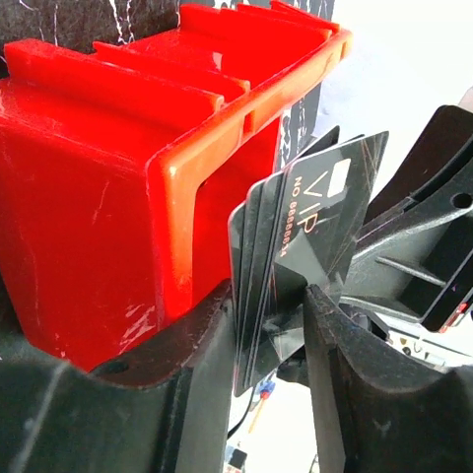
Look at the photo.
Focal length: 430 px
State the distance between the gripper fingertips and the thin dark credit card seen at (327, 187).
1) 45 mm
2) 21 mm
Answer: 1
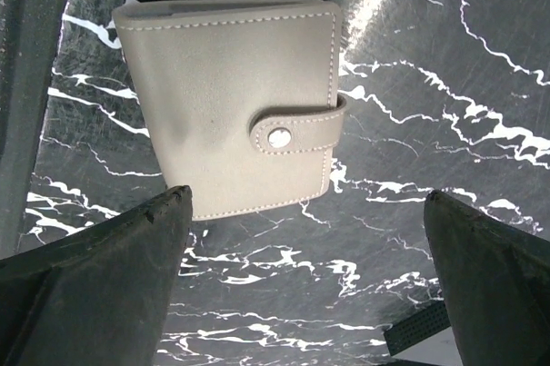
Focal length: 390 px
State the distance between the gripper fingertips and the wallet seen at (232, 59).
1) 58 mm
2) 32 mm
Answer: 1
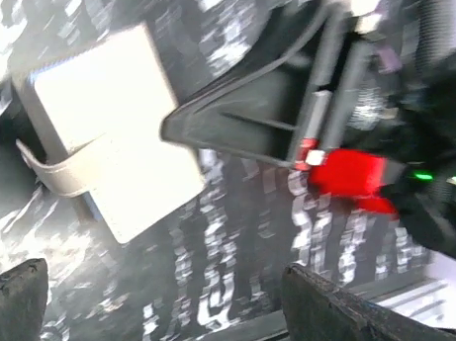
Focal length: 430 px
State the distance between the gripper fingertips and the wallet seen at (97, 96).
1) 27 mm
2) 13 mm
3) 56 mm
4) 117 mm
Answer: 4
